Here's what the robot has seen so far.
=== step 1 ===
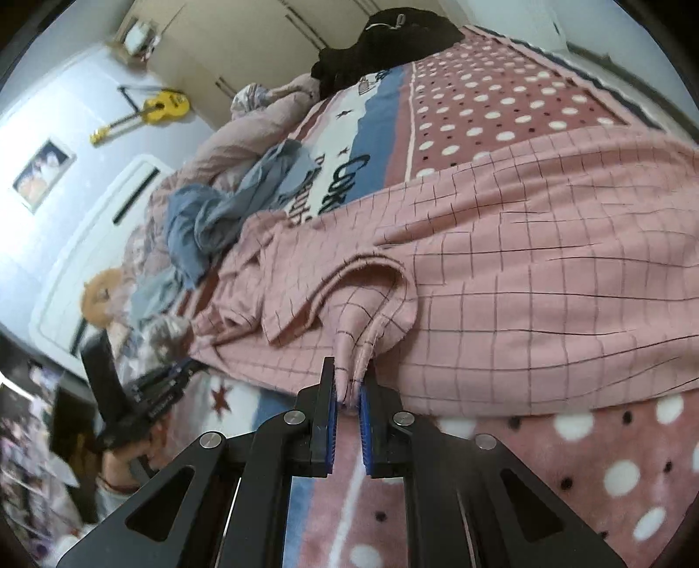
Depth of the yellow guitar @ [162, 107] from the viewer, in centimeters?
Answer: roughly 141.3 centimeters
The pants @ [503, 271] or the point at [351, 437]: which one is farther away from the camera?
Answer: the point at [351, 437]
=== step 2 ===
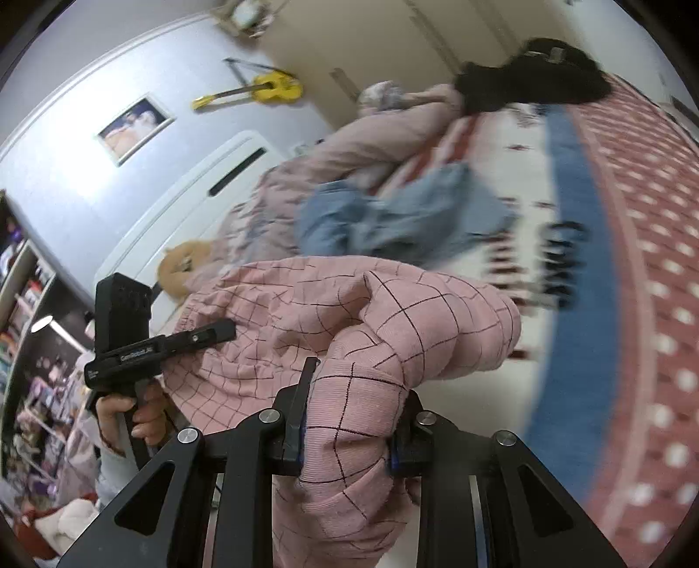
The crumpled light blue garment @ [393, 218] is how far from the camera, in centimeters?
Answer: roughly 39.7 centimeters
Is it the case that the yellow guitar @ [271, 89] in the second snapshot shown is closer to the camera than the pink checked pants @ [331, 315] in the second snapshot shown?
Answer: no
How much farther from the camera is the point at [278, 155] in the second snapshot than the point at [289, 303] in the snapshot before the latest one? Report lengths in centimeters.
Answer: 146.8 centimeters
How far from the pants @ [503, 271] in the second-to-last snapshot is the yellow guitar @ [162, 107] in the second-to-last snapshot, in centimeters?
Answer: roughly 256.4 centimeters
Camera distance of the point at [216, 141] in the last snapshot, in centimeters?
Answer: roughly 149.2 centimeters
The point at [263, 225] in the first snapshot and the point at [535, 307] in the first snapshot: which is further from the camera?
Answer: the point at [263, 225] in the first snapshot
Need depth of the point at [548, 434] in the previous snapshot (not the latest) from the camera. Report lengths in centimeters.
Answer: roughly 8.2 centimeters
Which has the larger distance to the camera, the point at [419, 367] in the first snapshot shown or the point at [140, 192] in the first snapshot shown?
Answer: the point at [140, 192] in the first snapshot shown
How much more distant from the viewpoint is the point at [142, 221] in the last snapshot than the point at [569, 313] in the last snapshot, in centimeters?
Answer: roughly 94.9 centimeters
